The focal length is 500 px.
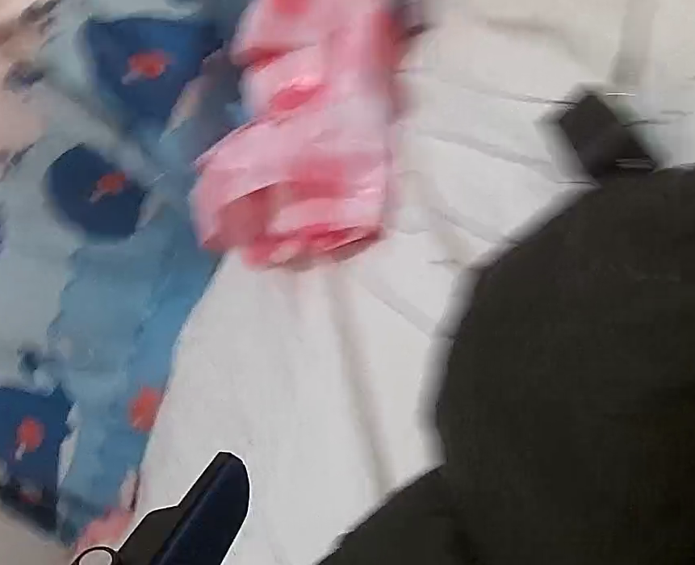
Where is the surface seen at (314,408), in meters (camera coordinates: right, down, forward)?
(-0.027, 0.097, 0.380)

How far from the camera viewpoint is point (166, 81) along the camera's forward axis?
0.675 m

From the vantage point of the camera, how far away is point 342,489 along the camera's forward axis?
31.3 centimetres

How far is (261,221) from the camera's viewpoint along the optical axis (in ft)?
1.680

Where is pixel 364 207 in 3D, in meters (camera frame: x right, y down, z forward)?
(0.014, -0.066, 0.439)

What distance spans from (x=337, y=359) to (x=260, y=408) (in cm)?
12.7

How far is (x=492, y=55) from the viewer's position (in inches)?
13.32

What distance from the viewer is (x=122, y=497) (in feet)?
2.683

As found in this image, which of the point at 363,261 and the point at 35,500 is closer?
the point at 363,261

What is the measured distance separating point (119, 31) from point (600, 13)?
666 mm

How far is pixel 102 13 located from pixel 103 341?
57.8cm

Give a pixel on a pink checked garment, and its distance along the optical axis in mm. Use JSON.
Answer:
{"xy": [311, 117], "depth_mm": 471}

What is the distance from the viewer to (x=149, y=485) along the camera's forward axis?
2.330 feet

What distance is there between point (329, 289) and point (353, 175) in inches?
4.26

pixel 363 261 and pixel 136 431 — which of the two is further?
pixel 136 431

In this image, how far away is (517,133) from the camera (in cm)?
29.4

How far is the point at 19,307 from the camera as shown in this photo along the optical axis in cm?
81.0

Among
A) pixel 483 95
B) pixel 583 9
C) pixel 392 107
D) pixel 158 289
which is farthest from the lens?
pixel 158 289
